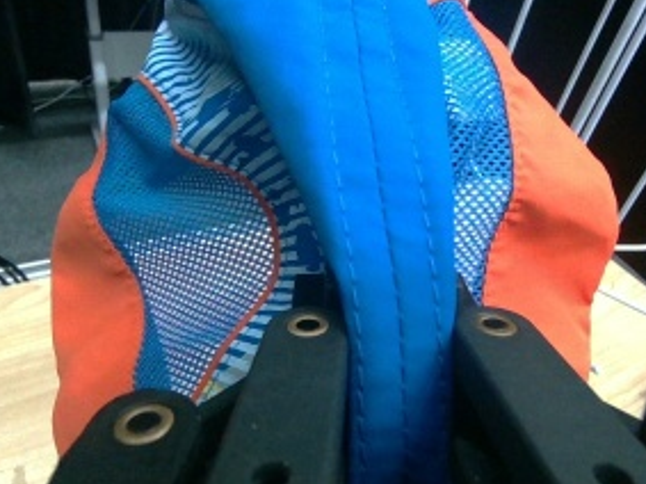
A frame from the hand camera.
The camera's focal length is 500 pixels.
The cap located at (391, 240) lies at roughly 7.8 cm from the camera.
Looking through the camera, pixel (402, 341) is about 7.7 cm away.
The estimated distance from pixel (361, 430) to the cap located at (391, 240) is 2.9 cm.
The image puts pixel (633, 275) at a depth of 67.5 cm.
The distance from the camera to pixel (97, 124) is 180.5 cm.
